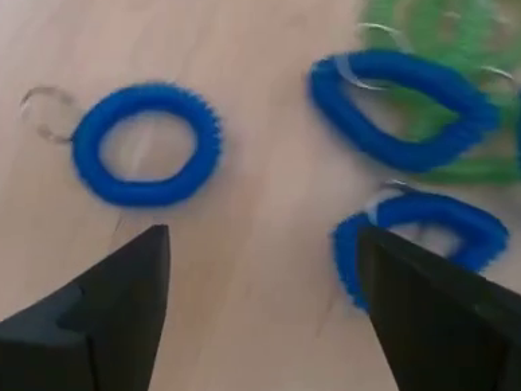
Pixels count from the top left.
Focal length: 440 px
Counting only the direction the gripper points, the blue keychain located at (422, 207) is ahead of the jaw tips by forty-two millimetres.
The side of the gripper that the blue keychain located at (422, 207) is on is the right.
